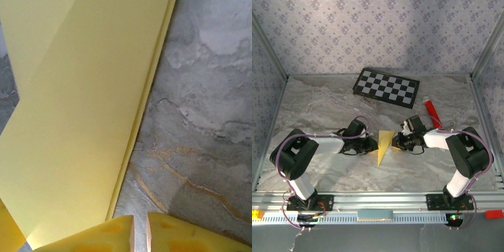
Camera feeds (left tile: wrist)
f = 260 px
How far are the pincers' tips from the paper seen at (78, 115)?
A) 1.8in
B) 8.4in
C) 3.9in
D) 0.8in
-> A)
